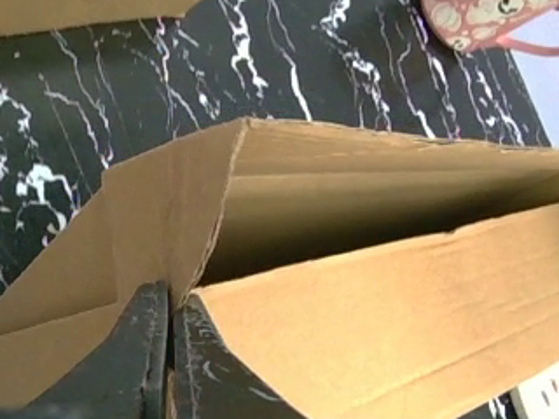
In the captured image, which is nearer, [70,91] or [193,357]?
[193,357]

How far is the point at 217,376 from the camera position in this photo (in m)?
0.093

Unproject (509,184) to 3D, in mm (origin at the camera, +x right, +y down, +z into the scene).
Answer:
(105, -12, 332)

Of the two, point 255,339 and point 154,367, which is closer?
point 154,367

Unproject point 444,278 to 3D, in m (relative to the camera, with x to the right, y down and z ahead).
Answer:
(0.057, 0.024, 0.248)

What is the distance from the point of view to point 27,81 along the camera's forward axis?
0.365 m

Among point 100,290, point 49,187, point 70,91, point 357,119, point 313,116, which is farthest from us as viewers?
point 357,119

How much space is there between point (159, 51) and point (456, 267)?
0.853ft

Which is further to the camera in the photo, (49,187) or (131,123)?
(131,123)

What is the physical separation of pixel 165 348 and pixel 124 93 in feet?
1.059

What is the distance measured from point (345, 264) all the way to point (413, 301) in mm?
33

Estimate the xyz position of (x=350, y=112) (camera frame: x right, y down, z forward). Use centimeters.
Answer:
(5.4, -7.6, 54.8)

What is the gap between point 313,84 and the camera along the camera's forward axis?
529 millimetres

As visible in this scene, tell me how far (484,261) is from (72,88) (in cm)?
24.4

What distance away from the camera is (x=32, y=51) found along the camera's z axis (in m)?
0.373

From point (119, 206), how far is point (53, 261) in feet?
0.128

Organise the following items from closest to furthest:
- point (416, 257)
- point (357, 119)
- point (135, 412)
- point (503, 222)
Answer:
point (135, 412), point (416, 257), point (503, 222), point (357, 119)

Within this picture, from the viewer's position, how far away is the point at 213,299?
17.2 centimetres

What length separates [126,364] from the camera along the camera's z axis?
9.5cm

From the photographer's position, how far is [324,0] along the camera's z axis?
57.3 cm

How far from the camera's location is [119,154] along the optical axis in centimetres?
39.2

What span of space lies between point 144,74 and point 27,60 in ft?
0.256

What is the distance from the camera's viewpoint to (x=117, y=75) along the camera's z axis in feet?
1.340
